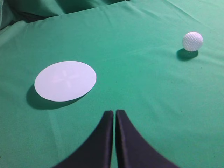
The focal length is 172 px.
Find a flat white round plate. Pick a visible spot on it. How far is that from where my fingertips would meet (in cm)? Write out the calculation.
Where the fingertips would meet: at (115, 123), depth ≈ 12.0 cm
Flat white round plate: at (65, 80), depth ≈ 34.2 cm
Forward = object depth - fingertip depth = 34.2 - 12.0 = 22.2 cm
Right of the fingertips ≈ -9.4 cm
Down from the fingertips ≈ -2.7 cm
Distance = √(forward² + right² + down²) = √(22.2² + (-9.4)² + (-2.7)²) = 24.3 cm
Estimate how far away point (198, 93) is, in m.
0.28
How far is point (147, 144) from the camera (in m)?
0.08
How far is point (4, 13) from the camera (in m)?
0.59
